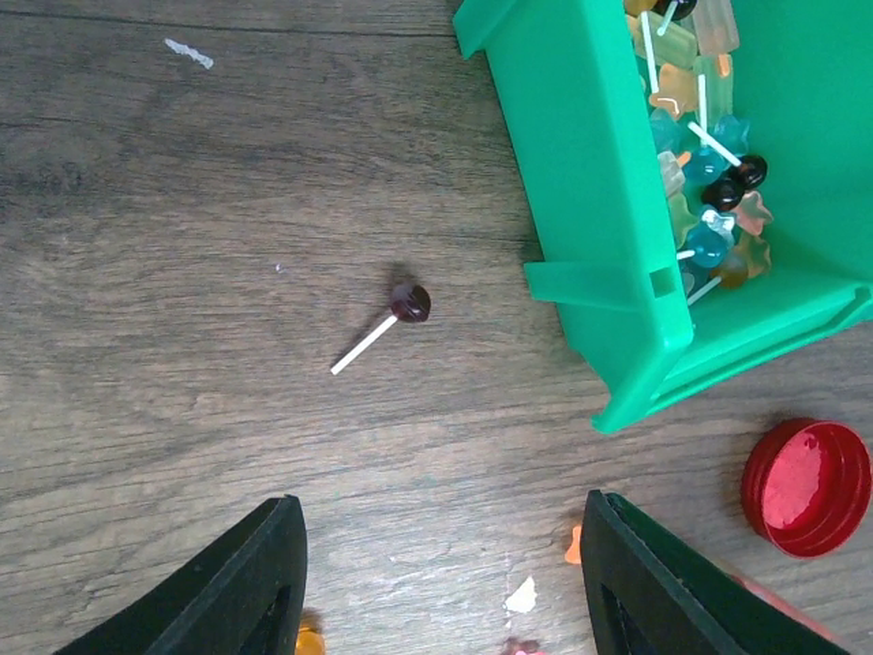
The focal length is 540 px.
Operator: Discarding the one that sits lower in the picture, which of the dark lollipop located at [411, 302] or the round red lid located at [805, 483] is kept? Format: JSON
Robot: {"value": "the dark lollipop"}
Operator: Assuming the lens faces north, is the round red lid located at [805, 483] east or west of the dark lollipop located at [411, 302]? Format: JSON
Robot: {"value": "east"}
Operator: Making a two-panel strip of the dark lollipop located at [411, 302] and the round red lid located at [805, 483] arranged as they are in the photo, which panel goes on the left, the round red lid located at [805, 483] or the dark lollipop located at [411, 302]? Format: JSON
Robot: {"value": "the dark lollipop"}
